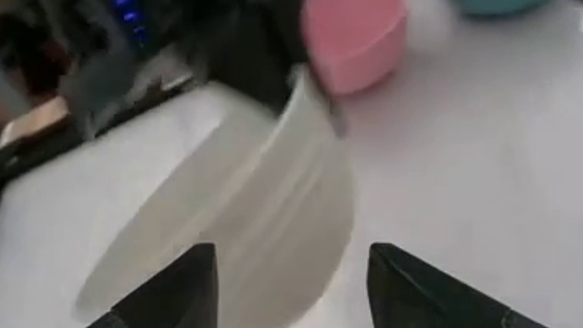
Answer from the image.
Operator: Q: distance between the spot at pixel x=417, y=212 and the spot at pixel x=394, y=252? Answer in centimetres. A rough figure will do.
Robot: Close to 35 cm.
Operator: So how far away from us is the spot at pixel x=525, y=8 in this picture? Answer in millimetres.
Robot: That's 557 mm.
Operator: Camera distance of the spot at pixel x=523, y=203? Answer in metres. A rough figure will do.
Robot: It's roughly 0.41 m from the lens.
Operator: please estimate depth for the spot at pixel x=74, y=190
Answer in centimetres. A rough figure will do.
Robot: It's roughly 66 cm from the lens.
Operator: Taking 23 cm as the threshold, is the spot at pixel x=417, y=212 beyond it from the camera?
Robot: Yes
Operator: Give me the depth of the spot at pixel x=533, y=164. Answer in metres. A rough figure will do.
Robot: 0.44 m, roughly.
